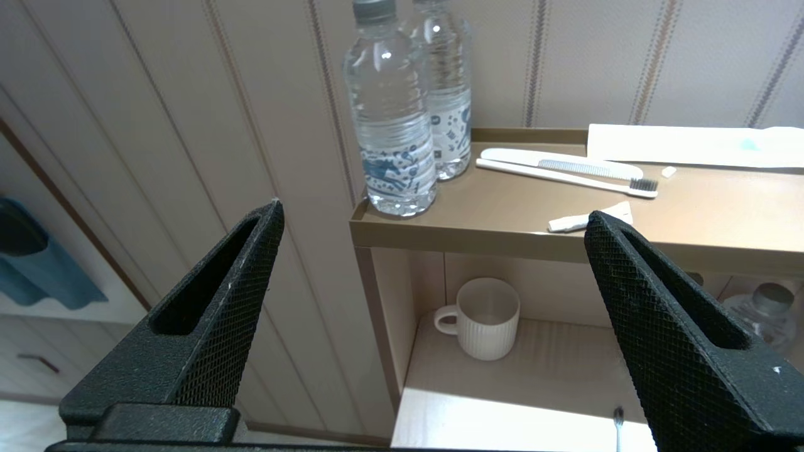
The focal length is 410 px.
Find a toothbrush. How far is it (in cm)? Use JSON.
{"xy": [643, 187], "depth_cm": 38.7}
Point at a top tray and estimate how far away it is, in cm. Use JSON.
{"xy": [721, 220], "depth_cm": 34.8}
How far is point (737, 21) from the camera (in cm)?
39.7
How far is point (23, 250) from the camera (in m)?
0.781
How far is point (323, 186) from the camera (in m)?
0.610
